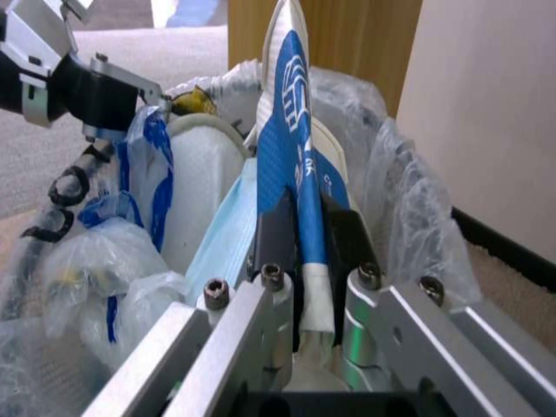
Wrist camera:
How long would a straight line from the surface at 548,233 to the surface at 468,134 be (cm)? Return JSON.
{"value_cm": 23.7}
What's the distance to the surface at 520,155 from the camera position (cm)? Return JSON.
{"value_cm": 63.2}
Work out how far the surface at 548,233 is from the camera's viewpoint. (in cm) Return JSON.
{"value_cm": 62.4}
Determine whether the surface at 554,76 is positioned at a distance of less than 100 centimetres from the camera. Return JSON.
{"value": true}
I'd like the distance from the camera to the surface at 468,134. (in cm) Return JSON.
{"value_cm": 70.1}
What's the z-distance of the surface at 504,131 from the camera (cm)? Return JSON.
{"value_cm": 64.3}
